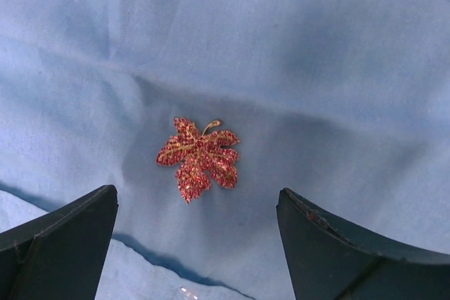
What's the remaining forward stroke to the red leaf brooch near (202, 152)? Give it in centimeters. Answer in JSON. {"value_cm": 2.0}
